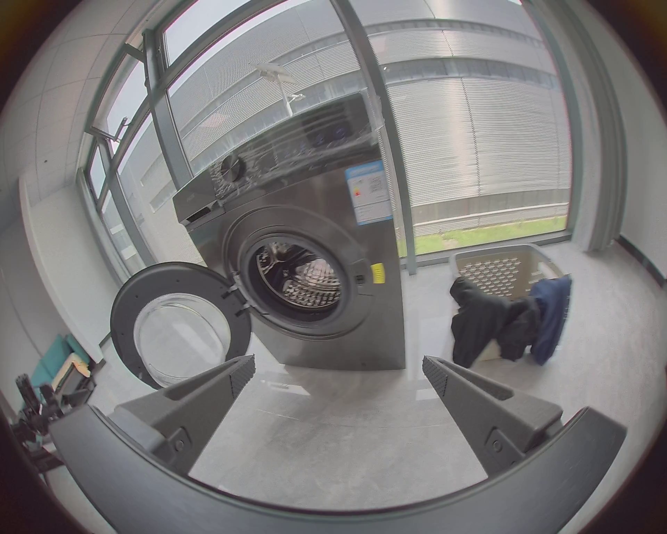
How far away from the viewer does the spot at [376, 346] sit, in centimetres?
56.0 cm.
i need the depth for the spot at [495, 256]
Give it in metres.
0.541 m.
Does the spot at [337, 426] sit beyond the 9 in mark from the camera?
Yes.
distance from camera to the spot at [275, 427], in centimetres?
54.3 cm.
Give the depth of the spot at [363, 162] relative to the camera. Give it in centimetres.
28.7 cm.
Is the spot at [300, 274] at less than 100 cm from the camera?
Yes.
